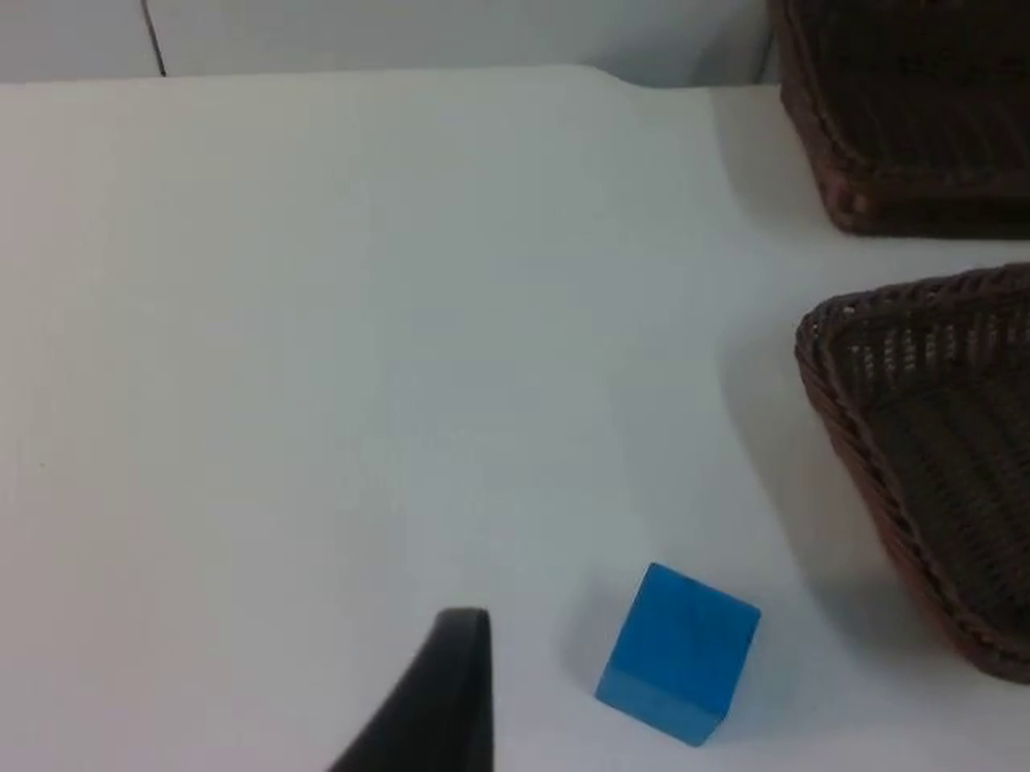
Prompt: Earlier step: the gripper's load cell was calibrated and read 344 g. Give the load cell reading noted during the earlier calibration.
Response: 344 g

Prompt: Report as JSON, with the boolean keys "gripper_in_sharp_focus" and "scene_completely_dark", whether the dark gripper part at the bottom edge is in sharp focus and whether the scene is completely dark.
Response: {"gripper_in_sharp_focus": false, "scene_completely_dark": false}

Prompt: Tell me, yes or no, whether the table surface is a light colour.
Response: Yes, it is light.

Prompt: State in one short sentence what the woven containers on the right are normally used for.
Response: They are normally used for holding or carrying items.

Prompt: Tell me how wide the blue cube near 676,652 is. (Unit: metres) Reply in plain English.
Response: Probably around 0.049 m.

